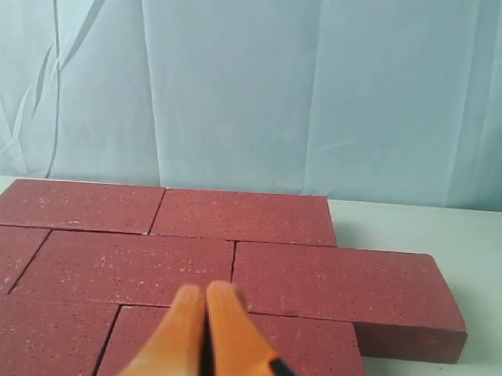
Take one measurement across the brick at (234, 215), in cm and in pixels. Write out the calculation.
Real size ≈ 23.3 cm
Endpoints: (159, 211), (330, 221)
Size in pixels = sqrt((330 - 159)^2 + (221 - 211)^2) = 171 px
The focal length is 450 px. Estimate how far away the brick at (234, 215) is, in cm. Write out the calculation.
Depth = focal length * real size / size in pixels = 450 * 23.3 / 171 = 61.3 cm
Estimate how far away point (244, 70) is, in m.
0.665
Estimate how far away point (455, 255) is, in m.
0.620
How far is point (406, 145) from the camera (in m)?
0.689
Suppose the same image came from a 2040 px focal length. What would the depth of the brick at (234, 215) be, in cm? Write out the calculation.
Depth = focal length * real size / size in pixels = 2040 * 23.3 / 171 = 278.0 cm
